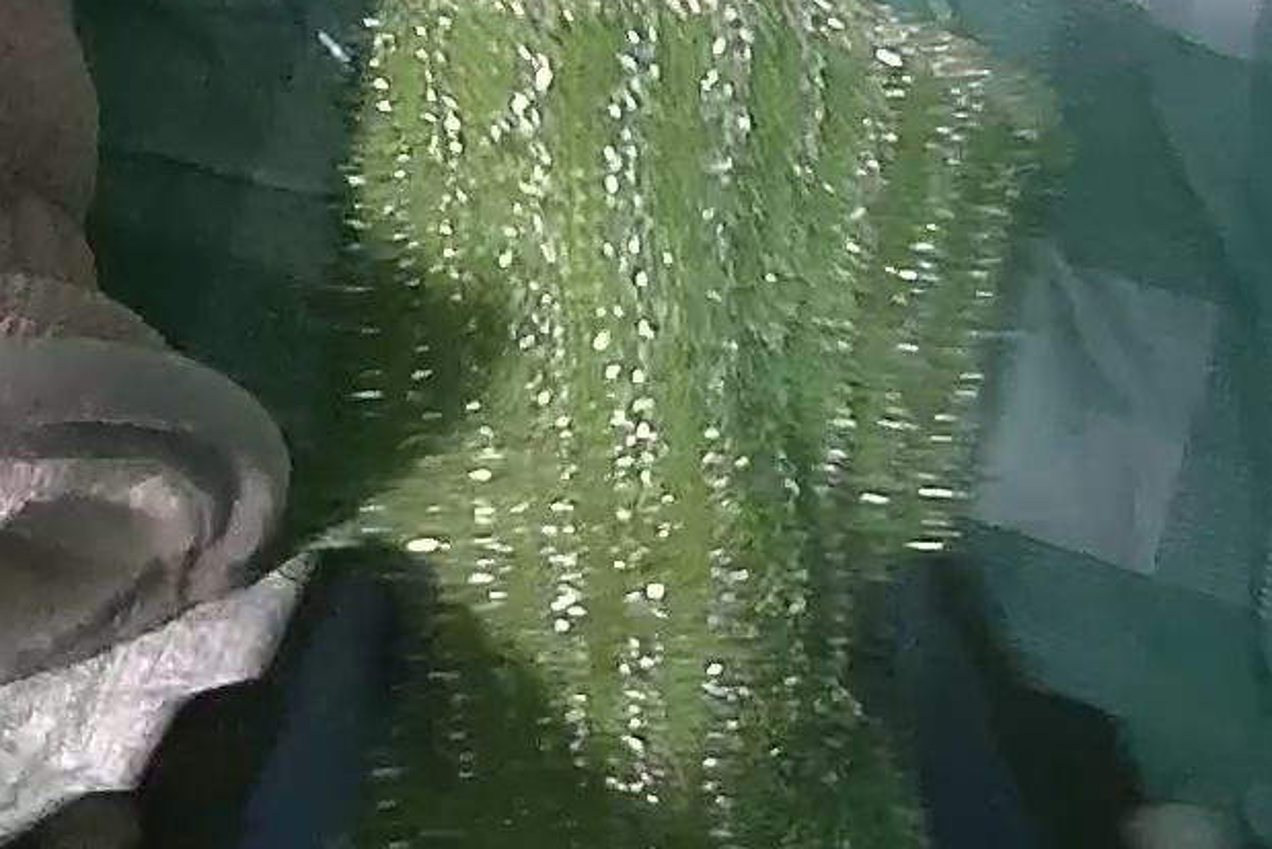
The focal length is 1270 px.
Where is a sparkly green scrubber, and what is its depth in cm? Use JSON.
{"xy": [670, 216], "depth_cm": 11.1}
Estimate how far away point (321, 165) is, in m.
0.127
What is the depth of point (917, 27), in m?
0.116
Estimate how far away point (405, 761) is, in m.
0.110
